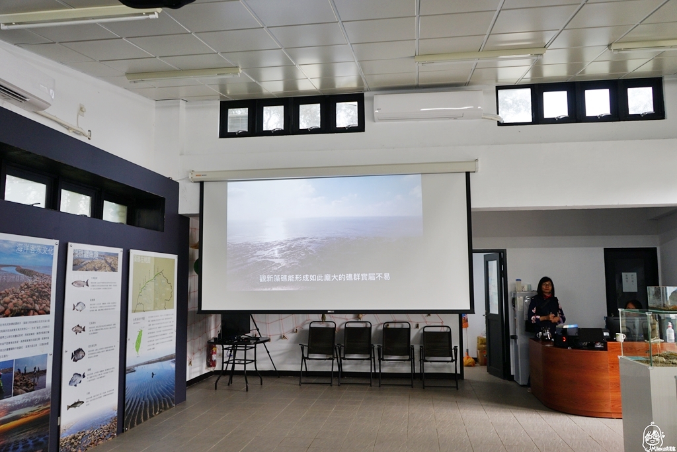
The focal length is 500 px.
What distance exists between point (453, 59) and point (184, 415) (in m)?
4.93

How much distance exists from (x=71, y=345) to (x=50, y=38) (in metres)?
2.79

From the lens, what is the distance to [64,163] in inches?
174

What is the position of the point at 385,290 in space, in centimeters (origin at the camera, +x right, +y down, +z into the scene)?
(56, 77, 603)

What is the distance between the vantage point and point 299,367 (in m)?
8.23

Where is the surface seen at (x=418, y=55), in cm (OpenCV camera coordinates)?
(83, -177, 523)

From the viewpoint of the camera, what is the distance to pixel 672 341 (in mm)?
3662

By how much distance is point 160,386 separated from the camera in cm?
585

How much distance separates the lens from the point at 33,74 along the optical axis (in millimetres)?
4195

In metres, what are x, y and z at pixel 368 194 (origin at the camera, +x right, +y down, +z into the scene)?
(0.37, -0.38, 6.21)

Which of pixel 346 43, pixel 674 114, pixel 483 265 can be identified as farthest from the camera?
pixel 483 265

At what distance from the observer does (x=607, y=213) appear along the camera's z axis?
298 inches

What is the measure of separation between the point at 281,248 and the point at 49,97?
2.99m

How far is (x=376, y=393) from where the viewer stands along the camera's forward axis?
684 cm

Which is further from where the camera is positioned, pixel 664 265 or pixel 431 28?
pixel 664 265

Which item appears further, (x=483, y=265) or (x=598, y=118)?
(x=483, y=265)

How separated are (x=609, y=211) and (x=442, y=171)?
3.21 m

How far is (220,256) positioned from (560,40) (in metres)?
4.54

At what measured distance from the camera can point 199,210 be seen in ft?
21.2

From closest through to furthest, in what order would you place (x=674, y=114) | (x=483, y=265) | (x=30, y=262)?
(x=30, y=262) → (x=674, y=114) → (x=483, y=265)

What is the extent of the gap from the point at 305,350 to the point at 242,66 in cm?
467

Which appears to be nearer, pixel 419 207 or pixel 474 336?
pixel 419 207

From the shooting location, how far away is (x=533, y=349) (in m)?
6.59
